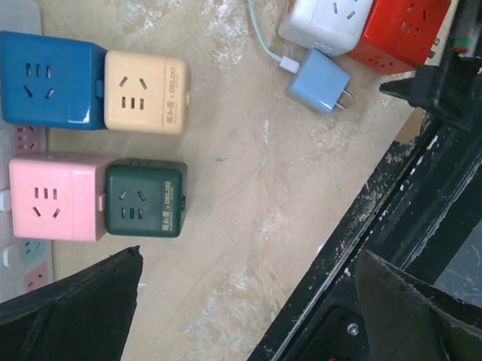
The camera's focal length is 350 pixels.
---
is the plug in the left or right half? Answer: left
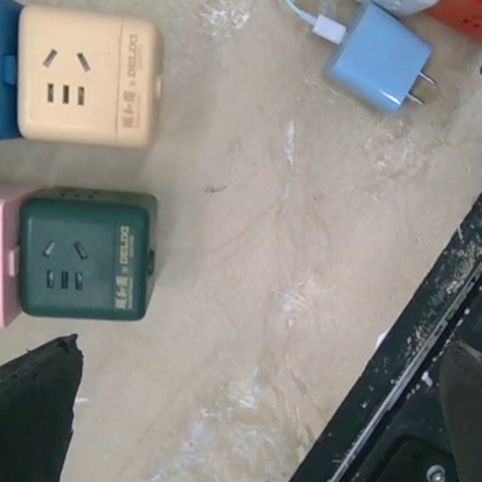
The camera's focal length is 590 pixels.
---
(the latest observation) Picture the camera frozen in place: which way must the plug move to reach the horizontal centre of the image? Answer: right
